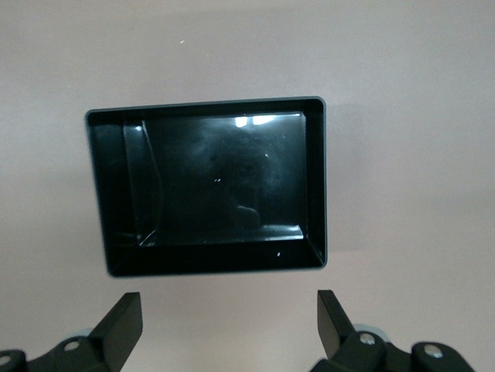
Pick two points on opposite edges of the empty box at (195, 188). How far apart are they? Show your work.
Physical size ≈ 33.3 cm
Opposite edges: (97, 194), (326, 181)
Size in pixels = √((326 - 97)² + (194 - 181)²) = 229 px
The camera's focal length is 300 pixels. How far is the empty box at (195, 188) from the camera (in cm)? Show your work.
Distance = focal length × physical size / size in pixels = 300 × 33.3 / 229 = 43.6 cm
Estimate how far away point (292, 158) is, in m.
0.503
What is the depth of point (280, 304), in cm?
55.3
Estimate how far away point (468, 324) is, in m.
0.548
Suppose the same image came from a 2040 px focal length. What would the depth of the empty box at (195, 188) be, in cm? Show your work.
Distance = focal length × physical size / size in pixels = 2040 × 33.3 / 229 = 296.6 cm
